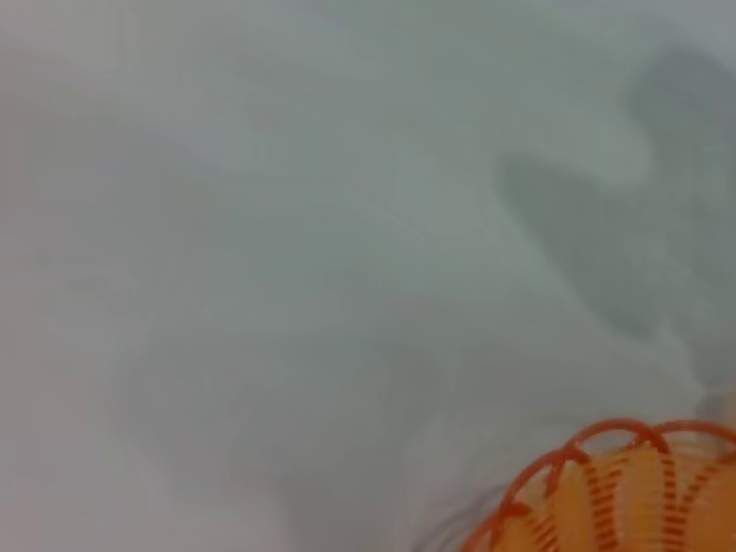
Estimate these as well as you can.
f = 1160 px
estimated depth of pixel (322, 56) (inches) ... 20.6
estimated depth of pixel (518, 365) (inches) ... 17.0
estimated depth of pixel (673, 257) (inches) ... 19.6
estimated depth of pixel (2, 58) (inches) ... 18.3
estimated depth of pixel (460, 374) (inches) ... 16.6
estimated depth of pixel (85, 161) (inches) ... 17.3
